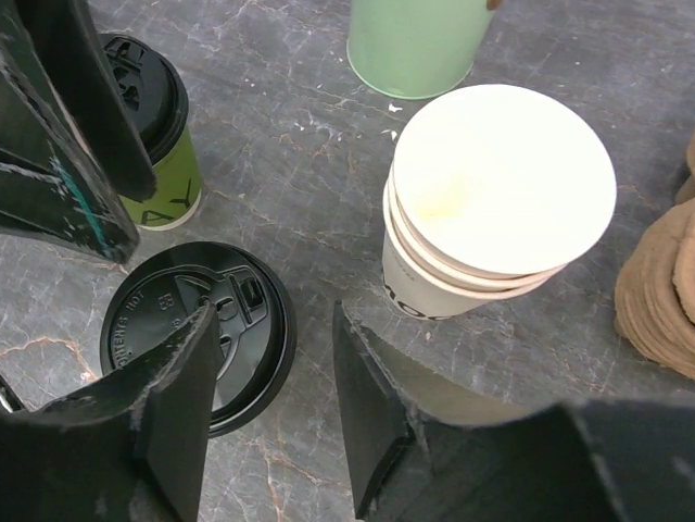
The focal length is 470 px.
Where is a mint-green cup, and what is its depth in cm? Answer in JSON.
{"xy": [415, 37], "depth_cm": 32.3}
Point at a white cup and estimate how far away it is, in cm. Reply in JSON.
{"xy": [427, 287], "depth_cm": 23.2}
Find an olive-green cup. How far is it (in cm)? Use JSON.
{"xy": [149, 82], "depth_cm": 25.2}
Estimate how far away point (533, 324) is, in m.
0.314
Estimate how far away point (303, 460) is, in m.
0.296
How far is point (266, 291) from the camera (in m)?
0.203
